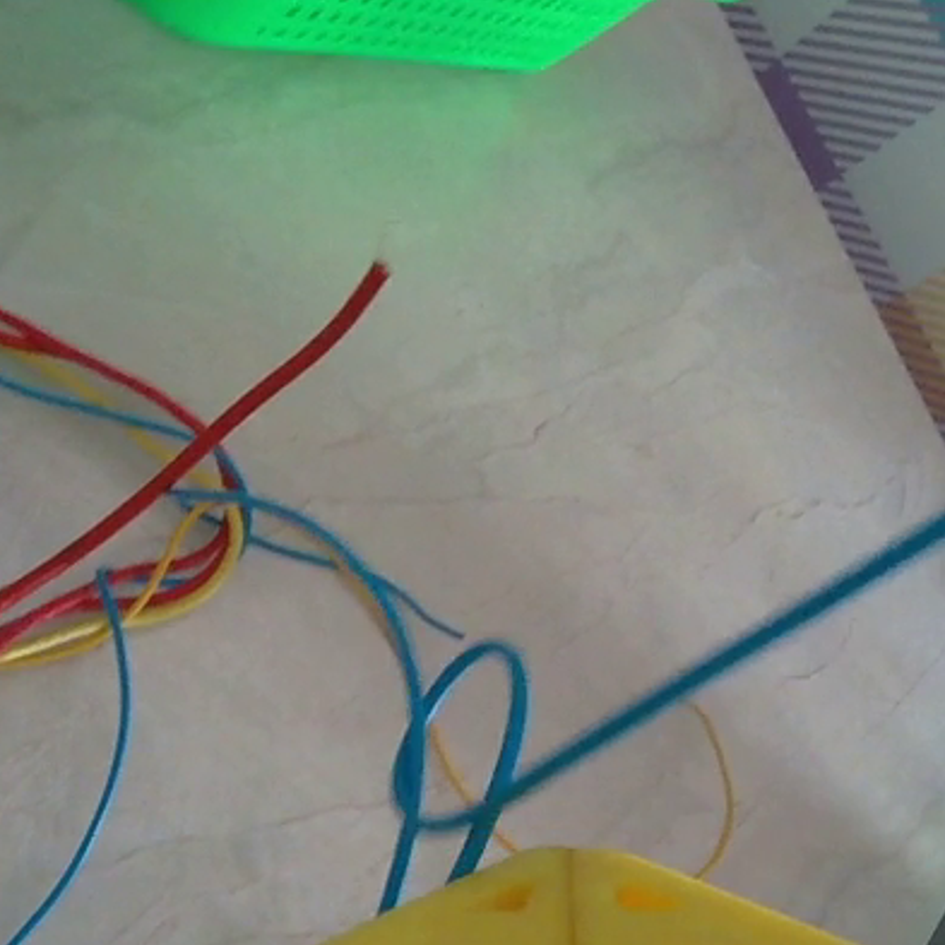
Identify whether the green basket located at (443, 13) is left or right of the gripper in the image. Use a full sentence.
Measured against the claw, the green basket located at (443, 13) lies left.

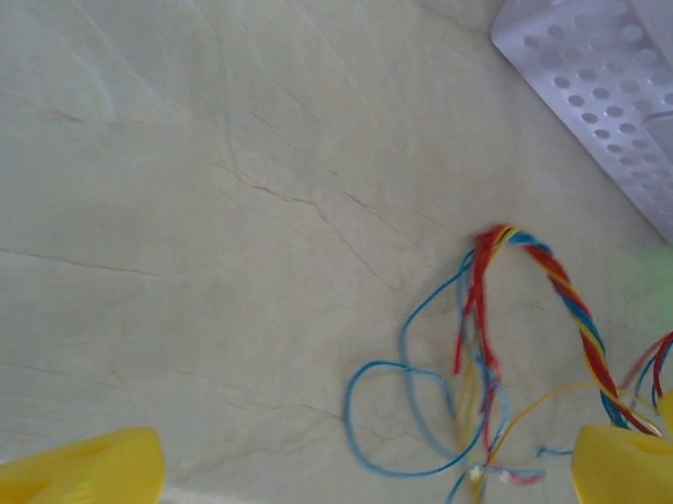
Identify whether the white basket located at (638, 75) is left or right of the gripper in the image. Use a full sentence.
Measured against the claw, the white basket located at (638, 75) lies right.

